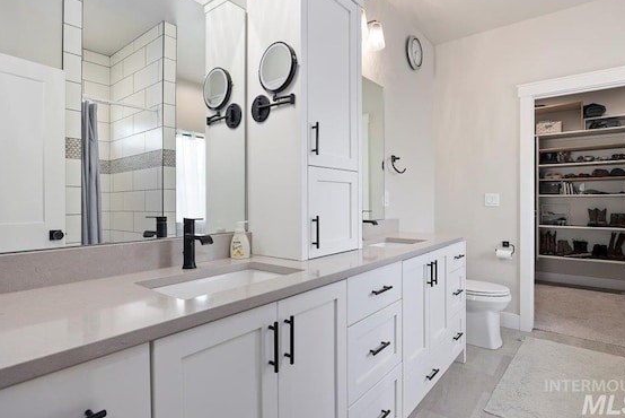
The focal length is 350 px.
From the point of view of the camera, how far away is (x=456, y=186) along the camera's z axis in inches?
135

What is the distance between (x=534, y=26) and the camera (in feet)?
9.83

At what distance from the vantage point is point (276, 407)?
1028 millimetres

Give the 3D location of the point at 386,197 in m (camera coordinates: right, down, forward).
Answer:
(0.56, -0.09, 2.65)

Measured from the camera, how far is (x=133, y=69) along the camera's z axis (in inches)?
50.9

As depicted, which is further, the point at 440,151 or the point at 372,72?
the point at 440,151

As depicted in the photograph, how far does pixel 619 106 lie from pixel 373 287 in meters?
4.67

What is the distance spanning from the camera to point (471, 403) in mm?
1940

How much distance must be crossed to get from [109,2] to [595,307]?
468 cm

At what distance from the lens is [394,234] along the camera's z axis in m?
2.61

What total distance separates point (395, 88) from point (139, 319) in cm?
259

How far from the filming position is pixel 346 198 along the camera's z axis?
180 centimetres

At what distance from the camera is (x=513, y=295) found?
3.10 meters

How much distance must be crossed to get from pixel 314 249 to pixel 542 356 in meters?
2.10

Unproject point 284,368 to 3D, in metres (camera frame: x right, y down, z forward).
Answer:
(-0.08, 0.47, 1.05)

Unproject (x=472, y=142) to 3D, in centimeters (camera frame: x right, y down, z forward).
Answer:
(154, -63, 333)

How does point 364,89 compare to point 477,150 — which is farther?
point 477,150

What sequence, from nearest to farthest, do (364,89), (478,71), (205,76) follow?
(205,76) → (364,89) → (478,71)

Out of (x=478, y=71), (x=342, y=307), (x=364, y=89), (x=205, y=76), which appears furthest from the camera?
(x=478, y=71)

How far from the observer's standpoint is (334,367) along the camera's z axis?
1.25 meters

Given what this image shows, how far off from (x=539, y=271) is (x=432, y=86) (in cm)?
313

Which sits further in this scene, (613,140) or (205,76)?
(613,140)

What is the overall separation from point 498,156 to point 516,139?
20 cm
